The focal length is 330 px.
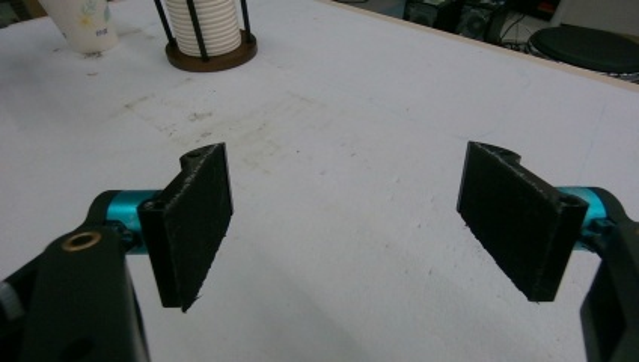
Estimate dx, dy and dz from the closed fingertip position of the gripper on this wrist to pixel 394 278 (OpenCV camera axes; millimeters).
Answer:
(34, 49, 74)

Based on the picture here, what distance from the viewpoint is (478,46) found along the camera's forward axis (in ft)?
1.384

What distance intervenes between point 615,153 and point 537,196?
27.2 centimetres

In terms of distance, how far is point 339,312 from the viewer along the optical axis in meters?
0.173

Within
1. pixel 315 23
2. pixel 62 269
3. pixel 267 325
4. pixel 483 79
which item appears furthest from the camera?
pixel 315 23

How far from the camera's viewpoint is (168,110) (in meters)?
0.307

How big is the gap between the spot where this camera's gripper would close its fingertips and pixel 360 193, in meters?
0.123

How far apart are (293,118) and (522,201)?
238 mm

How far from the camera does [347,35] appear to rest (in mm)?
439

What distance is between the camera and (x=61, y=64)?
14.82 inches

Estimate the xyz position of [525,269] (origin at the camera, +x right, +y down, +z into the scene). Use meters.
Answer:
(0.052, 0.022, 0.082)

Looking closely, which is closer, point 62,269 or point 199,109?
point 62,269

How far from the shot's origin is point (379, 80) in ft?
1.154

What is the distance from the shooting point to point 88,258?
6.0 centimetres

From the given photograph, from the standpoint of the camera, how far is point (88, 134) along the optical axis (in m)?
0.281

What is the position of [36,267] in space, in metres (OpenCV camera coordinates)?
(-0.055, 0.017, 0.064)

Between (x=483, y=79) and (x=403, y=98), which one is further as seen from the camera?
(x=483, y=79)

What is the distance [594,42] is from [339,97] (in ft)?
3.459

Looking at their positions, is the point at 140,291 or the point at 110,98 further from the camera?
the point at 110,98

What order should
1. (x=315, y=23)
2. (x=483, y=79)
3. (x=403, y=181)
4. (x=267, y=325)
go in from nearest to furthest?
1. (x=267, y=325)
2. (x=403, y=181)
3. (x=483, y=79)
4. (x=315, y=23)

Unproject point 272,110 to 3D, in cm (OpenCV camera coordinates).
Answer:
(-4.4, -6.5, 30.8)

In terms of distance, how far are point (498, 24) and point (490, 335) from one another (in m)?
1.832

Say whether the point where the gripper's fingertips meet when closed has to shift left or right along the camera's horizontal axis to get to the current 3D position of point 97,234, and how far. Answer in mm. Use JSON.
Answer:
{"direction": "left", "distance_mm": 55}

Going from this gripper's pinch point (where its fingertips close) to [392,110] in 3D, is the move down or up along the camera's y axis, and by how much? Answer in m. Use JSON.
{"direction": "up", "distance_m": 0.072}

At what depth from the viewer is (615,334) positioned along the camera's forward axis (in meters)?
0.061

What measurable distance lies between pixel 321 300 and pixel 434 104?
0.227 m

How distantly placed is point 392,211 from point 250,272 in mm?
100
